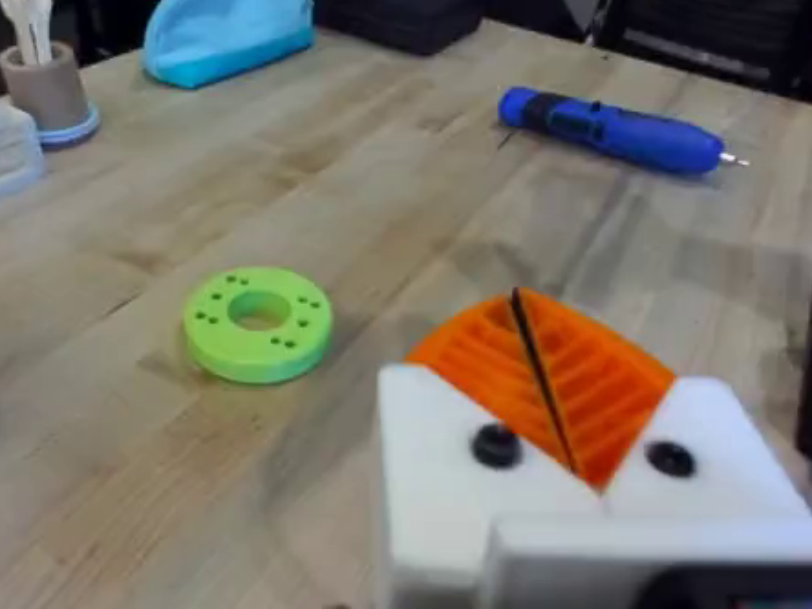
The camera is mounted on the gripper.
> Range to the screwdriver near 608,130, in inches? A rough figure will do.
24 in
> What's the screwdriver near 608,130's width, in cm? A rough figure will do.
4 cm
